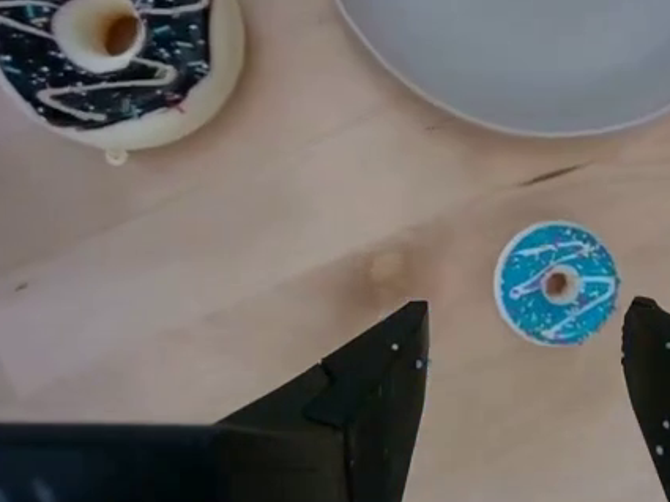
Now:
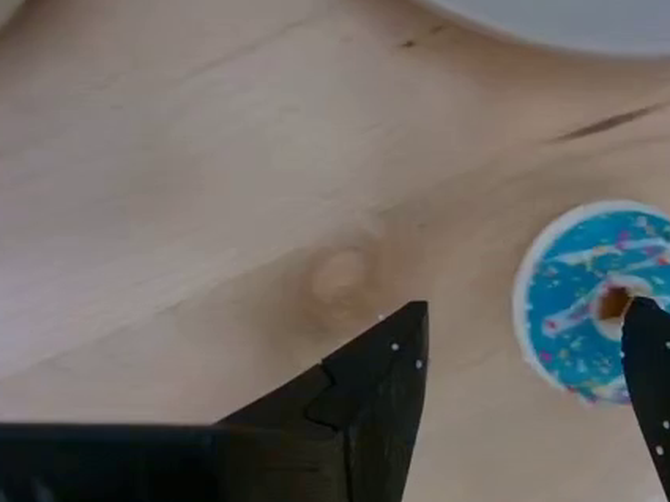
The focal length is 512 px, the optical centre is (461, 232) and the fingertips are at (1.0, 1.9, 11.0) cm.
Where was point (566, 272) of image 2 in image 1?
[523, 260]
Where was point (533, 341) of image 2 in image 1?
[505, 302]
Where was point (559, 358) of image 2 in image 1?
[520, 312]
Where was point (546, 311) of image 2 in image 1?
[512, 284]
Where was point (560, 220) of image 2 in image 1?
[522, 231]
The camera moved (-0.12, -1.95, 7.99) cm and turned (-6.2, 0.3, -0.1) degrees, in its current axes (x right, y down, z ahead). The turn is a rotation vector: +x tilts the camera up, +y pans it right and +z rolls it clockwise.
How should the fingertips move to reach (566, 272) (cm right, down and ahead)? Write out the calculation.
In image 1: (523, 260)
Lens distortion: small
Without the rotation = (523, 260) rotated by (6.2, -0.3, 0.1) degrees = (520, 205)
Parallax in y = 205 - 272 = -67 px
Pixels from centre = 205 - 232 = -27 px
Depth = (focal length · move down - pixels from centre · move ahead) / parallax = (512 · (-1.95) - (-27) · 7.99) / (-67) = (-998.4 - (-215.73)) / (-67) = -782.67 / (-67) = 11.7 cm
Right of the camera = (x - centre x) · depth / focal length = (566 - 461) · 11.7 / 512 = 2.4 cm
Down from the camera = (y - centre y) · depth / focal length = (272 - 232) · 11.7 / 512 = 0.9 cm
From the fingertips = (right, down, depth) - fingertips = (2.4, 0.9, 11.7) - (1.0, 1.9, 11.0) = (1.4, -1.0, 0.7) cm
Between the fingers? maybe
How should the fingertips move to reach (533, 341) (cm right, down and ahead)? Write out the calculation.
In image 1: (505, 302)
Lens distortion: small
Without the rotation = (505, 302) rotated by (6.2, -0.3, 0.1) degrees = (502, 246)
Parallax in y = 246 - 341 = -95 px
Pixels from centre = 246 - 232 = 14 px
Depth = (focal length · move down - pixels from centre · move ahead) / parallax = (512 · (-1.95) - 14 · 7.99) / (-95) = (-998.4 - 111.86) / (-95) = -1110.26 / (-95) = 11.7 cm
Right of the camera = (x - centre x) · depth / focal length = (533 - 461) · 11.7 / 512 = 1.6 cm
Down from the camera = (y - centre y) · depth / focal length = (341 - 232) · 11.7 / 512 = 2.5 cm
From the fingertips = (right, down, depth) - fingertips = (1.6, 2.5, 11.7) - (1.0, 1.9, 11.0) = (0.6, 0.6, 0.7) cm
Between the fingers? maybe
